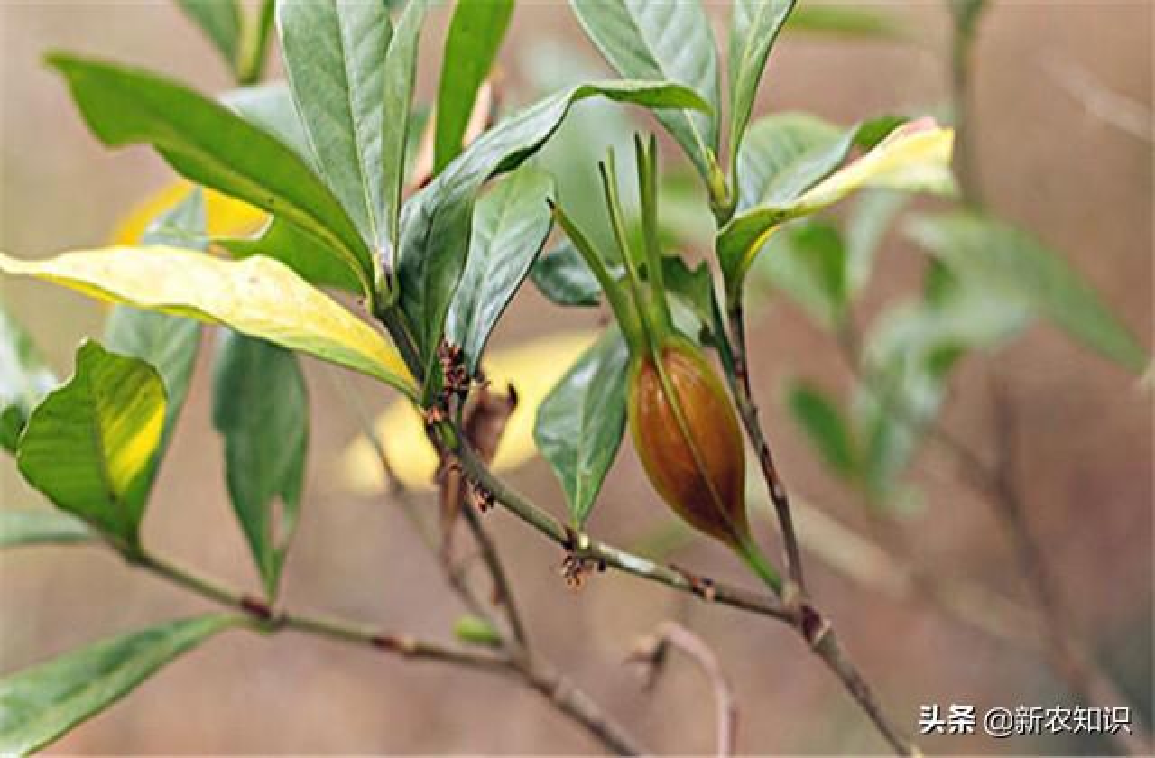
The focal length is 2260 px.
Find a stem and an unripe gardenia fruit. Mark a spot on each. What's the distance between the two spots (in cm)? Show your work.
Stem: at (612, 551), depth: about 26.8 cm
Unripe gardenia fruit: at (690, 441), depth: about 26.8 cm
Difference in the image plane: about 1.6 cm
Depth difference = 26.8 - 26.8 = 0.0 cm
Straight-line distance = sqrt(difference in the image plane^2 + depth difference^2) = sqrt(1.6^2 + 0.0^2) = 1.6 cm
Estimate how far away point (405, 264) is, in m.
0.260
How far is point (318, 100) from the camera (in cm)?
26.2
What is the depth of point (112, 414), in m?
0.290
